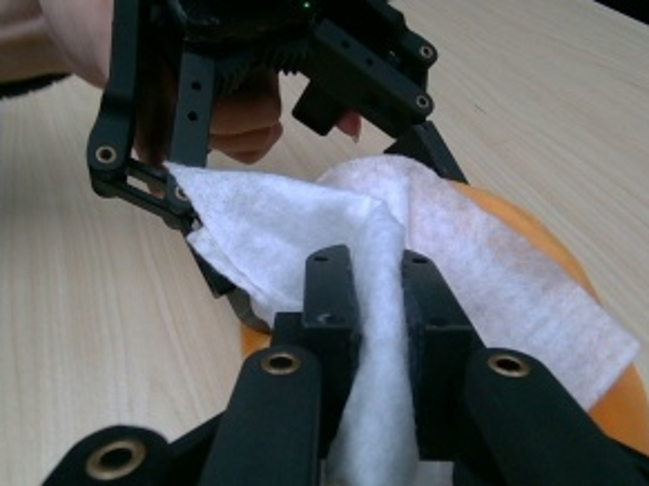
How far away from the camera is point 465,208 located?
0.399 ft

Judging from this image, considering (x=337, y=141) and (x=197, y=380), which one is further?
(x=337, y=141)

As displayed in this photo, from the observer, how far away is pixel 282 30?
15.5 cm

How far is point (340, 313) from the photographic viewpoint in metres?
0.077

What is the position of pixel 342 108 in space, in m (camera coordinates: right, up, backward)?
(0.007, 0.052, -0.187)

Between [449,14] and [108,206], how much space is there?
1.330 feet

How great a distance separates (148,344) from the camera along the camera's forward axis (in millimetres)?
227

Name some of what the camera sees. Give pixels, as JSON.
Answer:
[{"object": "white wipe", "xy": [291, 226]}]

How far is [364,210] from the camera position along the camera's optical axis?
98 mm

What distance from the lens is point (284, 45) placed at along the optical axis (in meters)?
0.159

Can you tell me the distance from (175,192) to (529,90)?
35.6 cm

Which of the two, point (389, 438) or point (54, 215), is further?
point (54, 215)

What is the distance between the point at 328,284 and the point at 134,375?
6.49 inches

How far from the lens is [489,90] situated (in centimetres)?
40.1

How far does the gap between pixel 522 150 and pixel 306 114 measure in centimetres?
20.4

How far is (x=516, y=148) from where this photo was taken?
34.3 cm

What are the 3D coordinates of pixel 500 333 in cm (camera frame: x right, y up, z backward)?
(3.8, -1.9, -10.5)

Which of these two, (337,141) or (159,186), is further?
(337,141)
